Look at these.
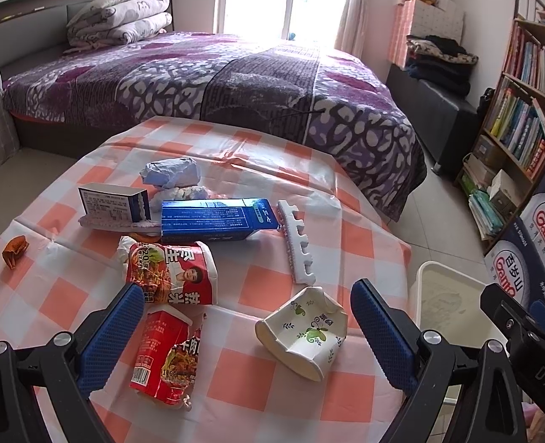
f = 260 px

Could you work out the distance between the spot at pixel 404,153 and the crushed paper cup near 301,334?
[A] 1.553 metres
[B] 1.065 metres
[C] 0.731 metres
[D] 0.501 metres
D
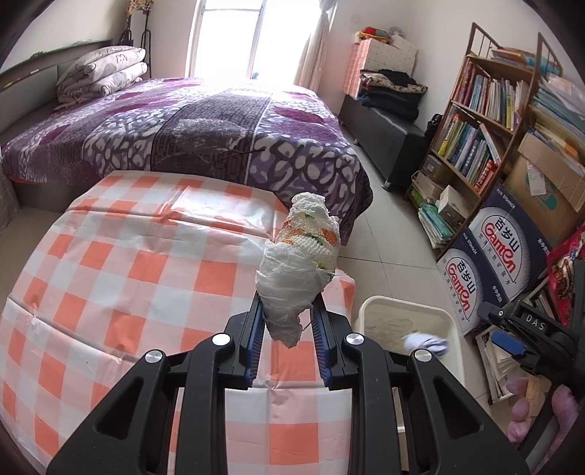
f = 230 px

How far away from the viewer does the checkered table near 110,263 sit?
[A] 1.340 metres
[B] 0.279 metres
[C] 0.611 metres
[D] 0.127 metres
B
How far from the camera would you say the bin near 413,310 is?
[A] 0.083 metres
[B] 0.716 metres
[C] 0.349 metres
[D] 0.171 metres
C
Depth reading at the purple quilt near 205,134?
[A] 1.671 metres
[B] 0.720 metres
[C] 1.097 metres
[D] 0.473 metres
D
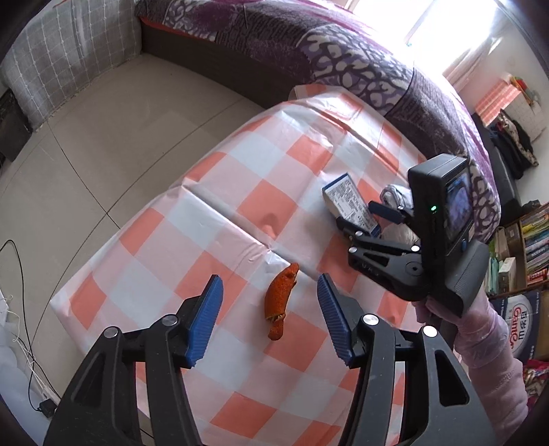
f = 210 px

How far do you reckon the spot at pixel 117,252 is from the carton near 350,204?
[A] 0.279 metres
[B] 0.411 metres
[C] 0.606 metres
A
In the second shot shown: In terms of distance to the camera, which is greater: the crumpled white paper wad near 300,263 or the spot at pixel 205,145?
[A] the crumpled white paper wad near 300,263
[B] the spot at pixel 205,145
B
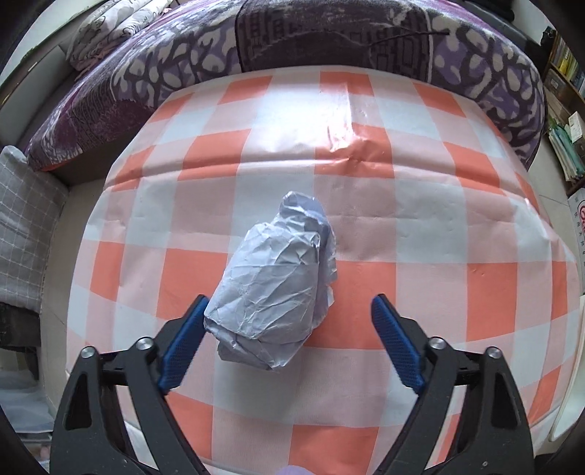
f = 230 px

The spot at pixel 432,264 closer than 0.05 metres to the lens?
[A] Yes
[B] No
B
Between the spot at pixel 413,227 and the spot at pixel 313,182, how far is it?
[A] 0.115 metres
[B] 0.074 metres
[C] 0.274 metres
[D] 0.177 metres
B
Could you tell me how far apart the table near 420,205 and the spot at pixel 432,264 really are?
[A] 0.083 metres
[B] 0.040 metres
B
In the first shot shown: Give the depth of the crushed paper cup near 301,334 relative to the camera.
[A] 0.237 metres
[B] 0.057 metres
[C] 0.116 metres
A
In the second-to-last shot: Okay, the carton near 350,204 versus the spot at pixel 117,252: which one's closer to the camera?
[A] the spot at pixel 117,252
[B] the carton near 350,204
A
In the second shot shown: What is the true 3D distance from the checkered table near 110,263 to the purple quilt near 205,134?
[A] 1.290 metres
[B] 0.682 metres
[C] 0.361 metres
C
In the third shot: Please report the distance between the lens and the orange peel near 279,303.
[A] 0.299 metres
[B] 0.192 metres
B
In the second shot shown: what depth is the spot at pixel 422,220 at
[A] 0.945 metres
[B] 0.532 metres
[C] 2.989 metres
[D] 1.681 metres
A
